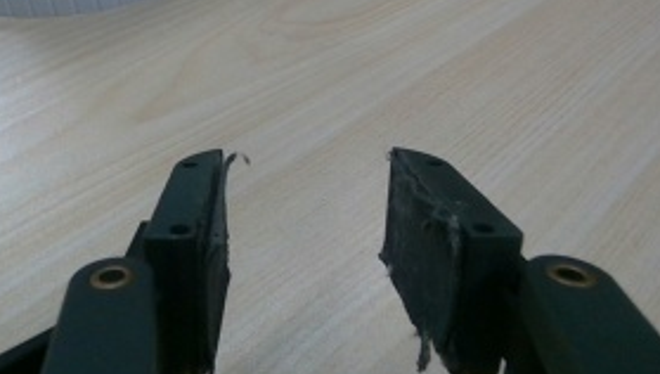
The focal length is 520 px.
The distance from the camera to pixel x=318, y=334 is 0.137m.
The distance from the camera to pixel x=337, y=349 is 0.135m.
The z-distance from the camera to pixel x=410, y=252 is 0.096m.
